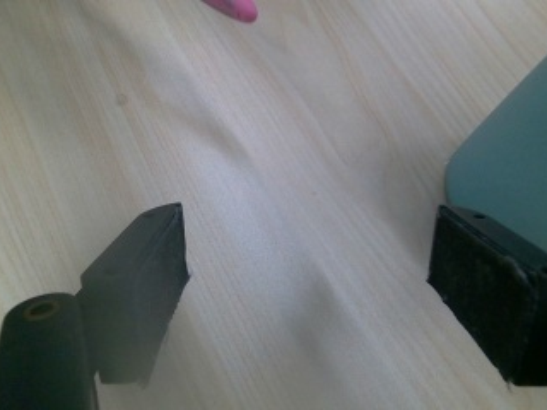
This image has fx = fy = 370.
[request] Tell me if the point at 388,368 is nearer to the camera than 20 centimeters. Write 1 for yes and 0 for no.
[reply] 1
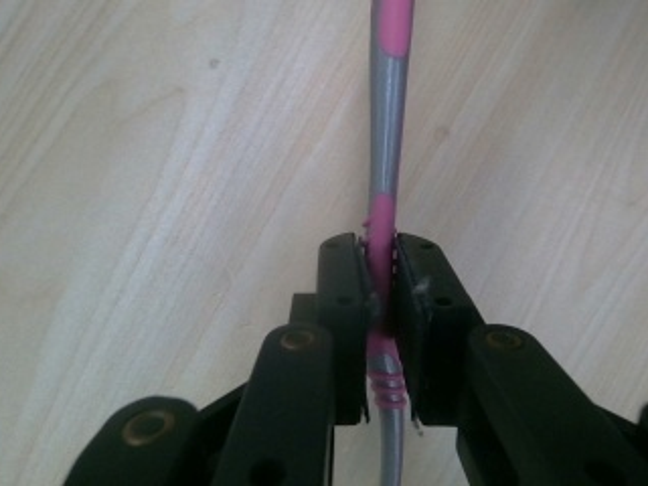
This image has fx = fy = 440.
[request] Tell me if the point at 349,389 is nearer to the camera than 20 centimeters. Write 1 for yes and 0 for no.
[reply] 1
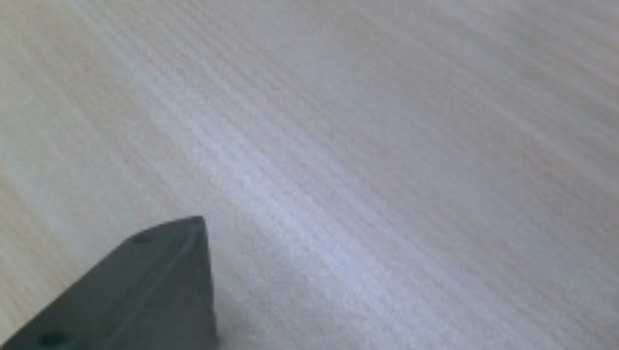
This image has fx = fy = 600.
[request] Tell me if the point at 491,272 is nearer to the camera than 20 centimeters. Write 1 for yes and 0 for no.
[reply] 1
